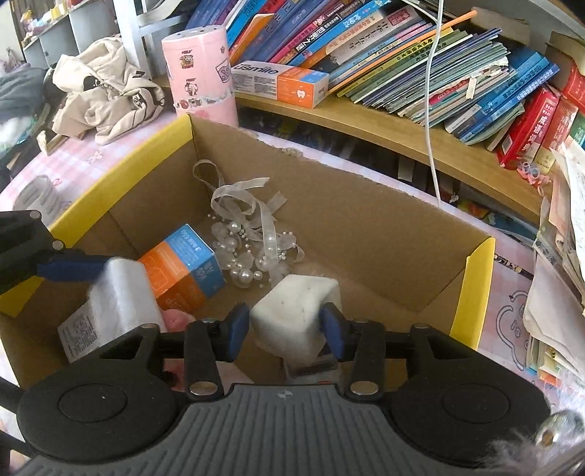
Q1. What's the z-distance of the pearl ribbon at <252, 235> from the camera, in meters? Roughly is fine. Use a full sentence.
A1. The range from the camera to the pearl ribbon at <252, 235> is 0.23 m.

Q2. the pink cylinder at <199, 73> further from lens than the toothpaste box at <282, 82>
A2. No.

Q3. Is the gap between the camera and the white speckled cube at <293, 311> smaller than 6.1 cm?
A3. No.

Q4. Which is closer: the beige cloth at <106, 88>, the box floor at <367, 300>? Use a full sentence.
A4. Out of the beige cloth at <106, 88> and the box floor at <367, 300>, closest to the camera is the box floor.

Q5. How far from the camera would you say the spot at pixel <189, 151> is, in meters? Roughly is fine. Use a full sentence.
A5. The distance between the lens and the spot at pixel <189, 151> is 0.21 m.

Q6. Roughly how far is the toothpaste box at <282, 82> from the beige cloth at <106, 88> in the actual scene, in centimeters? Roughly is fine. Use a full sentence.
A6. As the crow flies, the toothpaste box at <282, 82> to the beige cloth at <106, 88> is 34 cm.

